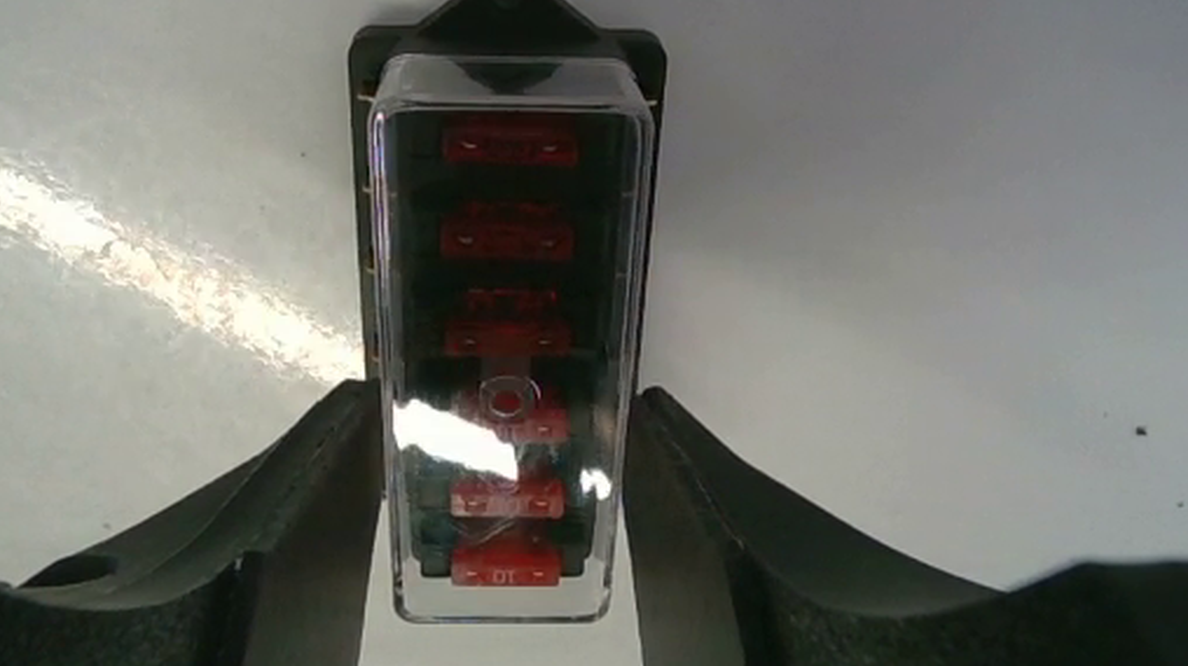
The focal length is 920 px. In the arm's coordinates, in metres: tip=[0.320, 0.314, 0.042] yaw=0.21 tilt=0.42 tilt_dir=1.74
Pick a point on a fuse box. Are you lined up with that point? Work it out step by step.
Fuse box: at (506, 265)
Spot straight below the gripper: (486, 404)
Gap right in the image ≈ 0.004 m
Gap up in the image ≈ 0.025 m
Image right, in the arm's axes = (cos(yaw), sin(yaw)) = (cos(0.21), sin(0.21)) = (0.978, 0.208)
Image up, in the arm's axes = (-sin(yaw), cos(yaw)) = (-0.208, 0.978)
Move = gap right · image right + gap up · image up = 0.004 · (0.978, 0.208) + 0.025 · (-0.208, 0.978) = (-0.001, 0.025) m
New position = tip + move = (0.320, 0.314) + (-0.001, 0.025) = (0.319, 0.339) m
Distance to move = √((-0.001)² + 0.025²) = 0.025 m
Lined up (within 0.02 m)? 0.025 ≥ 0.02, so no
